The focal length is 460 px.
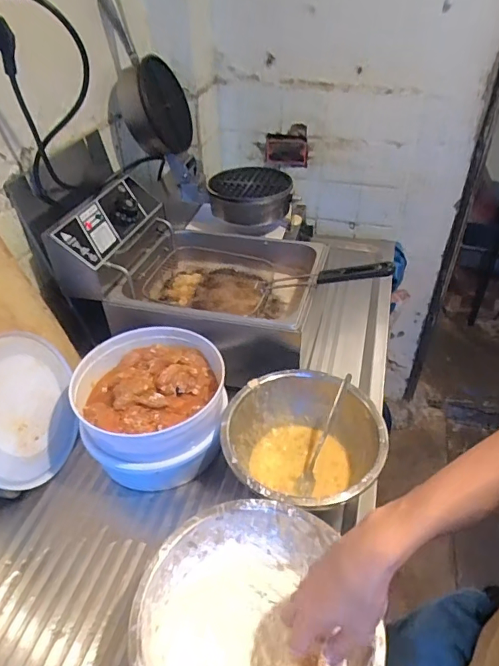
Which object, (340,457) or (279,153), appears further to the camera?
(279,153)

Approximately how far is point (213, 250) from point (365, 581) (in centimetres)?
65.2

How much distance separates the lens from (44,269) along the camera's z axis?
769mm

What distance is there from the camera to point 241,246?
0.881 meters

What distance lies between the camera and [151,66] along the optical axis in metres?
0.864

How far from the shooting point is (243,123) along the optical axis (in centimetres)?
117.8

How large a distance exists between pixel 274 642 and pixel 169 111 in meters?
0.897

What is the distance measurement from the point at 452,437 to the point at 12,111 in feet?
5.789

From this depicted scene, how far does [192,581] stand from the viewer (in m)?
0.547

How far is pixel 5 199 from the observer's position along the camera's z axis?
68.8cm

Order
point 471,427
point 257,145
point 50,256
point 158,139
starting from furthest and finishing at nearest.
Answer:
1. point 471,427
2. point 257,145
3. point 158,139
4. point 50,256

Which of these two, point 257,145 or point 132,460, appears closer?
point 132,460

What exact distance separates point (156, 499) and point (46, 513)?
6.01 inches

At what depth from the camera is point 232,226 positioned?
1004 mm

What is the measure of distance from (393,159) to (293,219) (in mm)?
343

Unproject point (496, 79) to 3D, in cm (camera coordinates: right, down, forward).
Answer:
(55.9, -57.3, 104.4)

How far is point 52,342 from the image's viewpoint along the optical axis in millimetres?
717

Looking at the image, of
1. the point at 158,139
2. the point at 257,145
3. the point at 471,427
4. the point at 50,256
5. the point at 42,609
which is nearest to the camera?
the point at 42,609

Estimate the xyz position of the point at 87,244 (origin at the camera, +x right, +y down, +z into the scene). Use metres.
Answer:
(-0.257, -0.141, 0.734)

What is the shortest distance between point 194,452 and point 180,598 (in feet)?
0.548

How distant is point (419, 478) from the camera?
158.1cm

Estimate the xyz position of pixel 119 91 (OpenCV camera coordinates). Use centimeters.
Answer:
(-24.0, -44.4, 85.0)

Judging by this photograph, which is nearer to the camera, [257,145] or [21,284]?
[21,284]
